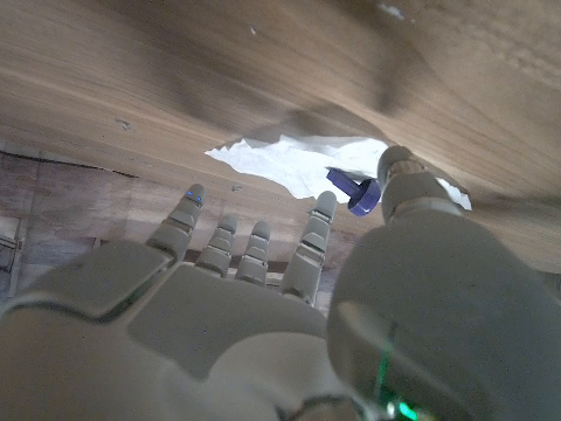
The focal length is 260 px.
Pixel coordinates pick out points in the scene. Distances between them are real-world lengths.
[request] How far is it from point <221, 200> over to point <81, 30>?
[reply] Approximately 63.2 cm.
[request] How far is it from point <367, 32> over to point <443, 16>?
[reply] Approximately 2.3 cm.
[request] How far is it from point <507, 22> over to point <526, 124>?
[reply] Approximately 6.8 cm.
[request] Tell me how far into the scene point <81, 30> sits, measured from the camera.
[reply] I'd estimate 12.9 cm.
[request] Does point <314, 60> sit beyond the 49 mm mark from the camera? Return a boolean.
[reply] True
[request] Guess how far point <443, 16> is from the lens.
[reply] Approximately 8.6 cm.
